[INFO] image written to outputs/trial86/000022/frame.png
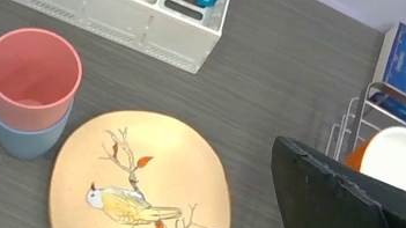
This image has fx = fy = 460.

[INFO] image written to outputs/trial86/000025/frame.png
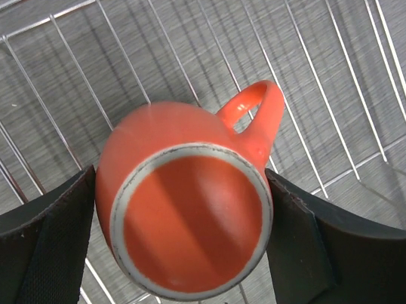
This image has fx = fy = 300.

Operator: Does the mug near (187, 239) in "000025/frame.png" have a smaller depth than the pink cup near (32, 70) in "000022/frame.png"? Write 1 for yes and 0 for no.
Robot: 1
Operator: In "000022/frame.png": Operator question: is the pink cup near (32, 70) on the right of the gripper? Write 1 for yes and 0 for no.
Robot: 0
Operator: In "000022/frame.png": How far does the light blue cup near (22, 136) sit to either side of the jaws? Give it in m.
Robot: left: 0.108 meters
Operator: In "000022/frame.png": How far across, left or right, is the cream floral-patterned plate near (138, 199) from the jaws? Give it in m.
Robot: left: 0.007 meters
